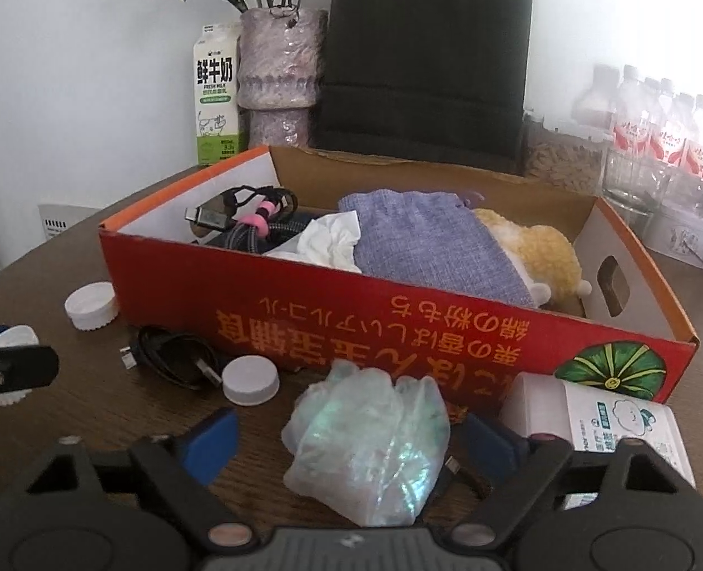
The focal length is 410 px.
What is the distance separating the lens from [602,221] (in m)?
0.302

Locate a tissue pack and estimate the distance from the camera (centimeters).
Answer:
[609, 426], 13.4 centimeters

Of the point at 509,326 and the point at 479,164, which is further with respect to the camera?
the point at 479,164

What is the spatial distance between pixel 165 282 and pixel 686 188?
2.078 ft

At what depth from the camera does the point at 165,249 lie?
200 mm

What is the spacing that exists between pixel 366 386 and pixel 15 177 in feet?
4.754

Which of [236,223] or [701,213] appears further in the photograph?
[701,213]

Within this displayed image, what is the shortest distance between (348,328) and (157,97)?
76.4 centimetres

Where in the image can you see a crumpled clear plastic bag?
(370, 443)

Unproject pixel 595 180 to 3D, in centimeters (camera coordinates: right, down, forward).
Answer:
(30.3, -13.7, 44.1)

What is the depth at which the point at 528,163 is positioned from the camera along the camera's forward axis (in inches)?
18.24

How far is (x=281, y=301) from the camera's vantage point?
0.192 metres

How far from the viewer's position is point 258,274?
188 millimetres

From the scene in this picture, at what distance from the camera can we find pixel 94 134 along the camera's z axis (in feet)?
2.631

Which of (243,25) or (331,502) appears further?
(243,25)

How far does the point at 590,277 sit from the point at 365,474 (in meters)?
0.263

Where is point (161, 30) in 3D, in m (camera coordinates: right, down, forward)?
(-0.368, -0.506, 0.633)

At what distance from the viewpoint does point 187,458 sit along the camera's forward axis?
0.304 ft

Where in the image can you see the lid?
[11, 340]

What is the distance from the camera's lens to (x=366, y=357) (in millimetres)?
196
